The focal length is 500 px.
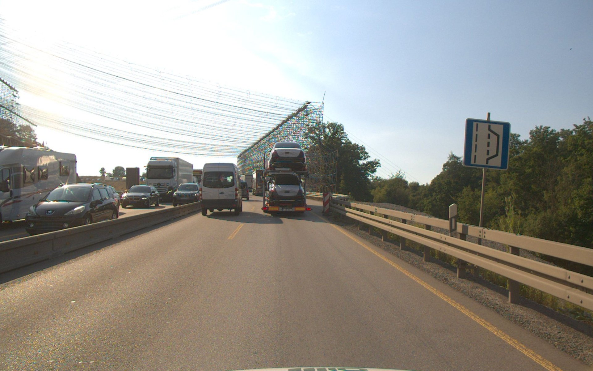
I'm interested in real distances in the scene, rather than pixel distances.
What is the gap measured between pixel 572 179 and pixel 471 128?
7770cm

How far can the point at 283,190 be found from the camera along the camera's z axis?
2523 centimetres

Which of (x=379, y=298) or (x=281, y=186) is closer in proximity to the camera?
(x=379, y=298)

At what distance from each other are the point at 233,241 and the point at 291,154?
462 inches

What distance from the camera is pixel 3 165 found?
1642 cm

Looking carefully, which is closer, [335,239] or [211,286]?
[211,286]

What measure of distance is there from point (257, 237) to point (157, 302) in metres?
8.40

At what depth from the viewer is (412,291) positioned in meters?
7.56

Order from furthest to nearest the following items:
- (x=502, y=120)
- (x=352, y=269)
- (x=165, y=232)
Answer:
(x=165, y=232) → (x=352, y=269) → (x=502, y=120)

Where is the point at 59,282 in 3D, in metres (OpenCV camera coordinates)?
(-3.92, 1.53, 8.08)

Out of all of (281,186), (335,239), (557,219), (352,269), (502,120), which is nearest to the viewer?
(502,120)

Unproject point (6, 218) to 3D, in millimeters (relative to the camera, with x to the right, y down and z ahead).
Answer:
(-9763, 1141, 16519)

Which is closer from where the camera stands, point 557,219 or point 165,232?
point 165,232

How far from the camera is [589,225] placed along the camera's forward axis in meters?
65.9

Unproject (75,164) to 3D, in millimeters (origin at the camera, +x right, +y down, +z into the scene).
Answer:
(-9971, -736, 21994)

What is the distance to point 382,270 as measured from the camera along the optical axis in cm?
921

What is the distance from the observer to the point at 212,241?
13963 mm

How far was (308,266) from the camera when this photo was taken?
32.1 feet

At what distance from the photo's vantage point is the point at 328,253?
38.4 feet

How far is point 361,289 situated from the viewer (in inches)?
297

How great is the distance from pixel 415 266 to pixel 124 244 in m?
7.81

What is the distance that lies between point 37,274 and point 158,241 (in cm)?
525

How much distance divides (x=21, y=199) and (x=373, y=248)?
12.4 meters
